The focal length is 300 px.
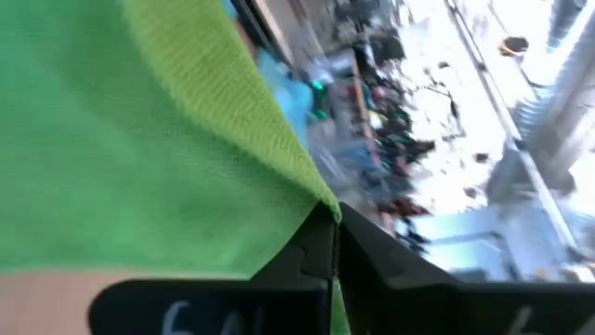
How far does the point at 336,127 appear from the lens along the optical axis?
3498 mm

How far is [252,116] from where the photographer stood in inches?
4.36

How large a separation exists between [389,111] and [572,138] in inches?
68.59

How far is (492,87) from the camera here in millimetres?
3208

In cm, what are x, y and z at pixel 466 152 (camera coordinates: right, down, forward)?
(191.6, -18.5, 342.3)

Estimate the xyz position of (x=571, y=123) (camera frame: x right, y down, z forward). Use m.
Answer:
(2.604, -0.429, 2.856)

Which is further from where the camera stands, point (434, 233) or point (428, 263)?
point (434, 233)

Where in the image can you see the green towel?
(130, 140)

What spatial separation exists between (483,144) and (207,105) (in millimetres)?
3890

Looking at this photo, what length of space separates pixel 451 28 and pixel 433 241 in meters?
2.447

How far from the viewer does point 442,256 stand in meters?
3.087

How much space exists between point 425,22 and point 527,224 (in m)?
2.527

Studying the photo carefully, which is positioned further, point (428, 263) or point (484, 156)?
point (484, 156)

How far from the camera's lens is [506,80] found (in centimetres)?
316.1

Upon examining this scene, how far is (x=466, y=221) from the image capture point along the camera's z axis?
10.881 feet

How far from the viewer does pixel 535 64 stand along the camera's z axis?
114.75 inches

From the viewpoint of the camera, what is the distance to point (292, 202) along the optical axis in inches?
4.79

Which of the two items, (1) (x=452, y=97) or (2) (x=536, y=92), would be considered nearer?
(2) (x=536, y=92)
